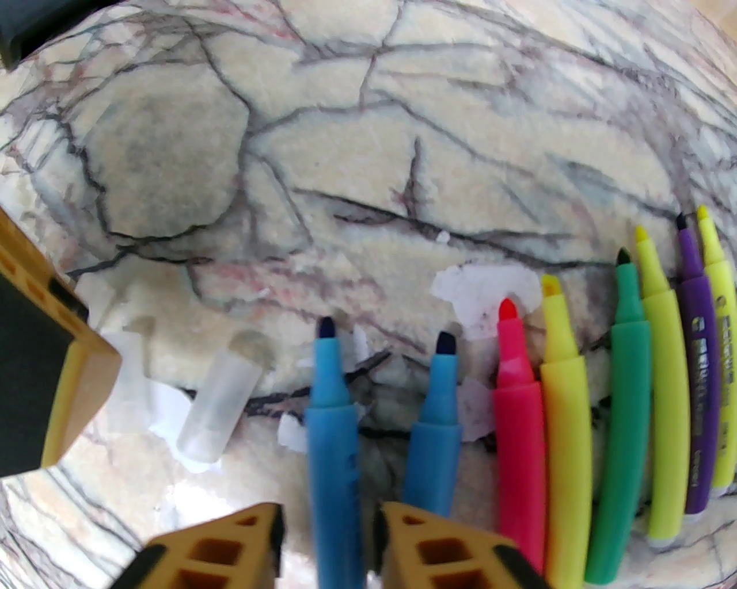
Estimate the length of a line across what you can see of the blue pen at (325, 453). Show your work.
Actual size: about 1.4 cm
Edge pixels: (307, 454), (357, 452)
Apparent size = sqrt((357 - 307)^2 + (454 - 452)^2) = 50 px
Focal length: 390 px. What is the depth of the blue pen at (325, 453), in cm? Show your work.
Distance from the camera = focal length * actual size / apparent size = 390 * 1.4 / 50 = 10.9 cm
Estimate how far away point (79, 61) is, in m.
0.182
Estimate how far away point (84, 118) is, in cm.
16.3
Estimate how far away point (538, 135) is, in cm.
12.1
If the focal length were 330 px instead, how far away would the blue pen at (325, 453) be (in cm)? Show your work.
Distance from the camera = focal length * actual size / apparent size = 330 * 1.4 / 50 = 9.2 cm
